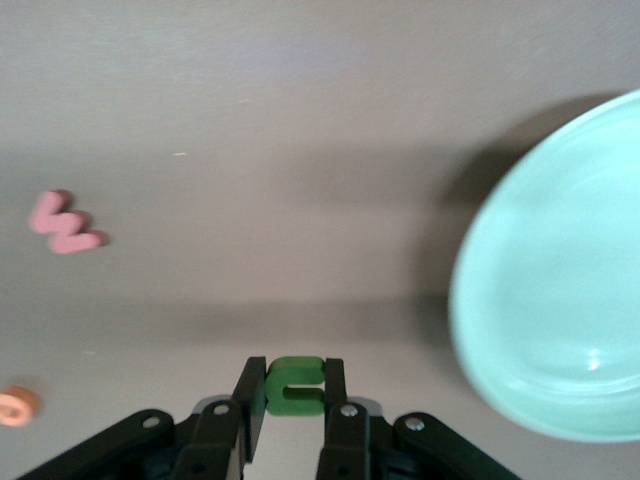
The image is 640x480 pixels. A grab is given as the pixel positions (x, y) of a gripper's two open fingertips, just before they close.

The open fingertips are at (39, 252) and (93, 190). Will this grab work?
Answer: Yes

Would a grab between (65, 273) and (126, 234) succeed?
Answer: No

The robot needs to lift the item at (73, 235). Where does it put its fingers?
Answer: [[39, 248], [97, 202]]

